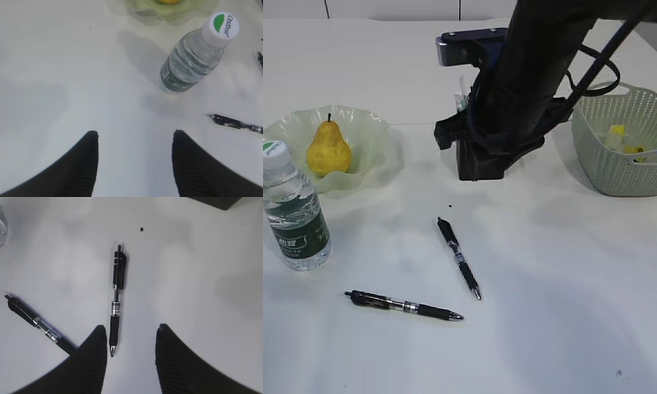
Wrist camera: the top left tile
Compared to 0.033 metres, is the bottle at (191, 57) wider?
Yes
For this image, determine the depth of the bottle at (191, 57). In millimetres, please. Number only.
240
